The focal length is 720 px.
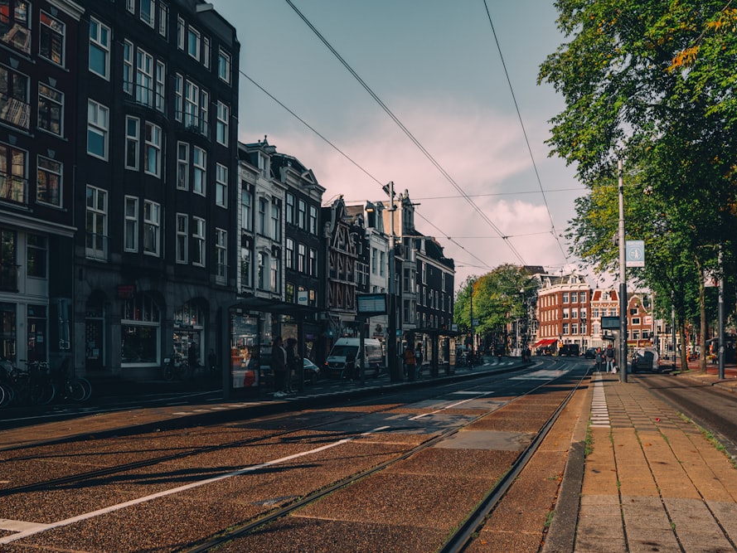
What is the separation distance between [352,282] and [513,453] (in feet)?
163

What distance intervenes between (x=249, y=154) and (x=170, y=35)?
11.0 metres

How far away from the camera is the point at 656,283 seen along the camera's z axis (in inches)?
1970

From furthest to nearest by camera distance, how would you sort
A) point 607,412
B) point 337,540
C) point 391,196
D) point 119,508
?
point 391,196, point 607,412, point 119,508, point 337,540

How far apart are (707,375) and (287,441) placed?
1446 inches

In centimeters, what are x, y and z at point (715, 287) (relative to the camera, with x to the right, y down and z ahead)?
(2280, 71, 4708)

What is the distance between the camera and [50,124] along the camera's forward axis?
26828 mm

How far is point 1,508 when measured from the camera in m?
6.58

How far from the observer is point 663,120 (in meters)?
24.1

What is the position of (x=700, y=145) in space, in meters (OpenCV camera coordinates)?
(10.51, -4.14, 22.64)

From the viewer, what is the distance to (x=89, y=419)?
594 inches

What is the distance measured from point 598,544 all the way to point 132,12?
3138 centimetres

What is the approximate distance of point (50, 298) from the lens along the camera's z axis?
26.6 meters

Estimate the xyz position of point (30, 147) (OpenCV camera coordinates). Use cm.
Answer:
(-1197, -455, 2593)

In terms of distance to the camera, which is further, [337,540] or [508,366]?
[508,366]

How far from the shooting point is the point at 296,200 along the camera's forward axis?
50.5 m

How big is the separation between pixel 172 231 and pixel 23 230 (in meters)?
7.99

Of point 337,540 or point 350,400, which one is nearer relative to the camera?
point 337,540

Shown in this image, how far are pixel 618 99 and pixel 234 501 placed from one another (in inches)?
778

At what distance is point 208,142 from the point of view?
117ft

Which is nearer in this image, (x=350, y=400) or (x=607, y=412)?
(x=607, y=412)

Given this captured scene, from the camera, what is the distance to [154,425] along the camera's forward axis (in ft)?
44.8

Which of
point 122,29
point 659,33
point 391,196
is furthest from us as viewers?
point 391,196
